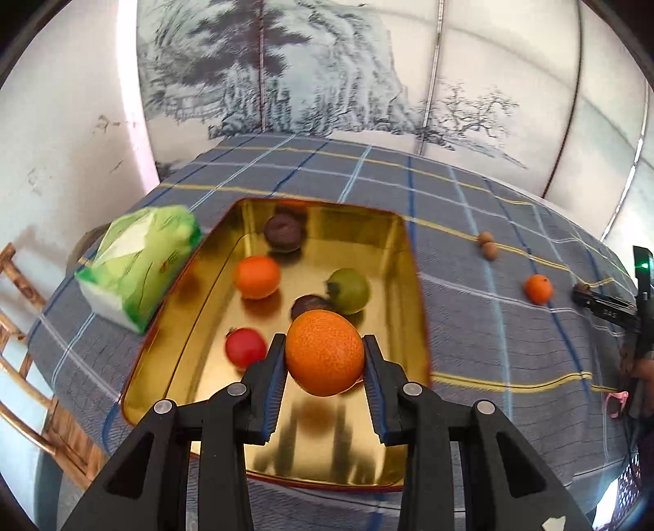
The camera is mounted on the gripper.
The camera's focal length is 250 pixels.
Prompt: Write the position of the green tissue pack relative to the camera as x, y, z, in centimeters, using the axes x forward, y right, z up.
Response: [17.6, -15.4, 2.5]

